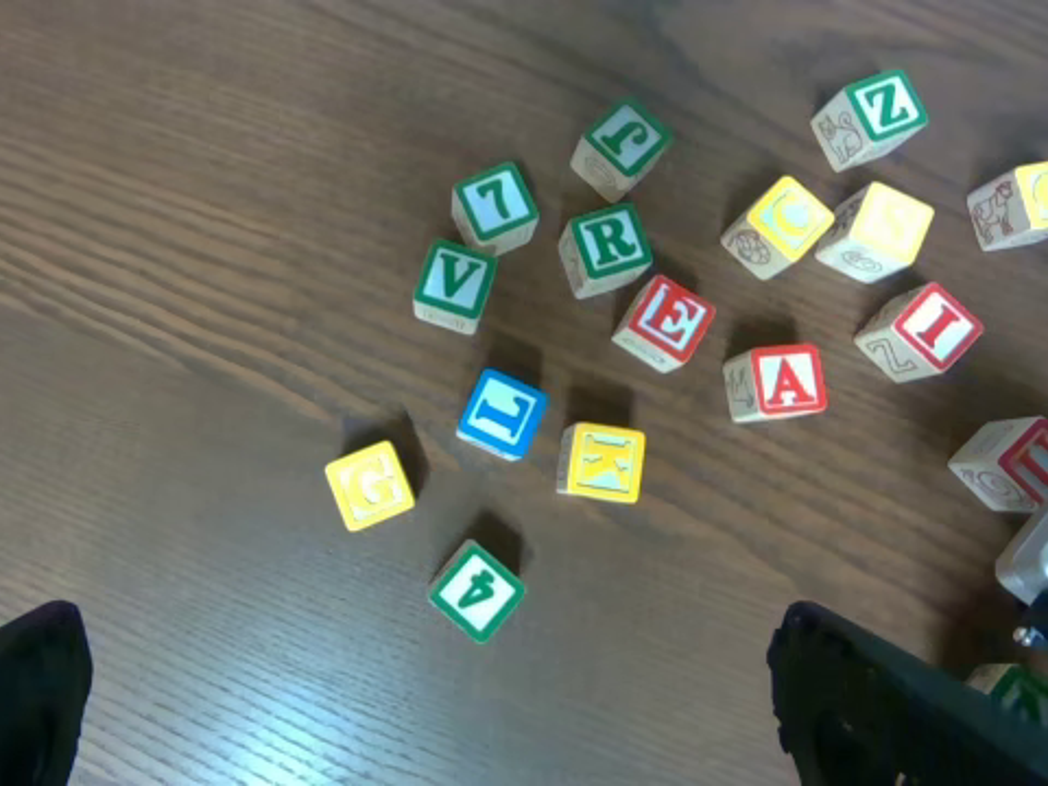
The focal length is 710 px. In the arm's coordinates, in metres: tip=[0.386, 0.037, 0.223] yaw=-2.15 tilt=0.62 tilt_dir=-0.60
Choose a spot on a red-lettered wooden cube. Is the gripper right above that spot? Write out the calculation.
Red-lettered wooden cube: at (922, 330)
Spot straight below the gripper: (414, 552)
Error right in the picture ≈ 0.219 m
Error up in the picture ≈ 0.097 m
Picture right, in the arm's axes = (cos(yaw), sin(yaw)) = (cos(-2.15), sin(-2.15)) = (-0.547, -0.837)
Picture up, in the arm's axes = (-sin(yaw), cos(yaw)) = (0.837, -0.547)
Move = error right × picture right + error up × picture up = 0.219 × (-0.547, -0.837) + 0.097 × (0.837, -0.547) = (-0.039, -0.236) m
New position = tip + move = (0.386, 0.037) + (-0.039, -0.236) = (0.347, -0.199) m
Distance to move = √((-0.039)² + (-0.236)²) = 0.239 m
Lined up (within 0.02 m)? 0.239 ≥ 0.02, so no
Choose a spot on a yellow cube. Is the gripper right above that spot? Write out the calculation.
Yellow cube: at (367, 481)
Spot straight below the gripper: (414, 552)
Error right in the picture ≈ -0.020 m
Error up in the picture ≈ 0.031 m
Picture right, in the arm's axes = (cos(yaw), sin(yaw)) = (cos(-2.15), sin(-2.15)) = (-0.547, -0.837)
Picture up, in the arm's axes = (-sin(yaw), cos(yaw)) = (0.837, -0.547)
Move = error right × picture right + error up × picture up = -0.020 × (-0.547, -0.837) + 0.031 × (0.837, -0.547) = (0.037, 0.000) m
New position = tip + move = (0.386, 0.037) + (0.037, 0.000) = (0.423, 0.037) m
Distance to move = √(0.037² + 0.000²) = 0.037 m
Lined up (within 0.02 m)? 0.037 ≥ 0.02, so no
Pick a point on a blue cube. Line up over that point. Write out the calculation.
Blue cube: at (498, 424)
Spot straight below the gripper: (414, 552)
Error right in the picture ≈ 0.035 m
Error up in the picture ≈ 0.055 m
Picture right, in the arm's axes = (cos(yaw), sin(yaw)) = (cos(-2.15), sin(-2.15)) = (-0.547, -0.837)
Picture up, in the arm's axes = (-sin(yaw), cos(yaw)) = (0.837, -0.547)
Move = error right × picture right + error up × picture up = 0.035 × (-0.547, -0.837) + 0.055 × (0.837, -0.547) = (0.027, -0.059) m
New position = tip + move = (0.386, 0.037) + (0.027, -0.059) = (0.413, -0.022) m
Distance to move = √(0.027² + (-0.059)²) = 0.065 m
Lined up before the move (within 0.02 m)? 0.065 ≥ 0.02, so no
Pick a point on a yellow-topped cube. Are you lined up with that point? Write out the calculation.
Yellow-topped cube: at (872, 241)
Spot straight below the gripper: (414, 552)
Error right in the picture ≈ 0.200 m
Error up in the picture ≈ 0.137 m
Picture right, in the arm's axes = (cos(yaw), sin(yaw)) = (cos(-2.15), sin(-2.15)) = (-0.547, -0.837)
Picture up, in the arm's axes = (-sin(yaw), cos(yaw)) = (0.837, -0.547)
Move = error right × picture right + error up × picture up = 0.200 × (-0.547, -0.837) + 0.137 × (0.837, -0.547) = (0.005, -0.242) m
New position = tip + move = (0.386, 0.037) + (0.005, -0.242) = (0.391, -0.205) m
Distance to move = √(0.005² + (-0.242)²) = 0.242 m
Lined up (within 0.02 m)? 0.242 ≥ 0.02, so no
